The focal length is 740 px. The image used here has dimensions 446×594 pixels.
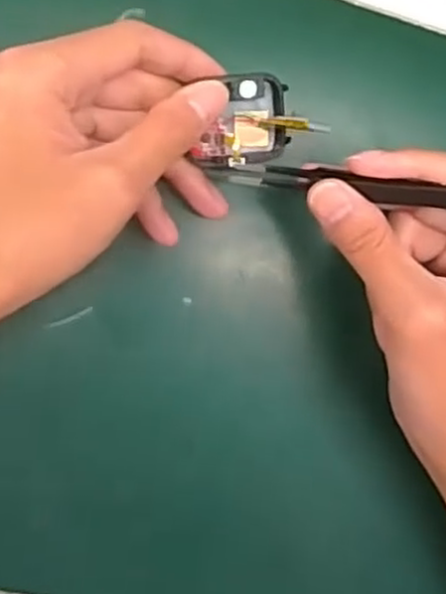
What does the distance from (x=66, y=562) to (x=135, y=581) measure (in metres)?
0.03

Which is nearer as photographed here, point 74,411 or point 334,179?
point 334,179

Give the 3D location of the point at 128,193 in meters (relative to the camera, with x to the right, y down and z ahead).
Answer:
(-0.035, -0.038, 0.274)

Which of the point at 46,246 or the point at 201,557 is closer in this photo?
the point at 46,246

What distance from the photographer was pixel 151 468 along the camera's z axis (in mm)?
363

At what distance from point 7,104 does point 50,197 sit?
0.115ft

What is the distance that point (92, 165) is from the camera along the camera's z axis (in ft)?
0.88

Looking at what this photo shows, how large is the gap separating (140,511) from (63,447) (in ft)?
0.15

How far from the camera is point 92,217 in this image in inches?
10.68

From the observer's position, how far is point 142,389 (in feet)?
1.19

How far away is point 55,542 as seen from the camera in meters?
0.35

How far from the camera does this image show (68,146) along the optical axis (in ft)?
0.89

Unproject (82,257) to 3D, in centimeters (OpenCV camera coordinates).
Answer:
(-5.1, -1.5, 27.7)

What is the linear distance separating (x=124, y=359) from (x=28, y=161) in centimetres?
12.5

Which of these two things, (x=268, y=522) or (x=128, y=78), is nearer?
(x=128, y=78)

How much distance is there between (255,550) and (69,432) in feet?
0.34

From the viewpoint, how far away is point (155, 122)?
28.2 centimetres

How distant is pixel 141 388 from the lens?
1.189ft

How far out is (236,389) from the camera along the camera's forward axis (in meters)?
0.37

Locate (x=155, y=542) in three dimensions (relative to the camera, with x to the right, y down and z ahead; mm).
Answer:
(-31, 113, 362)
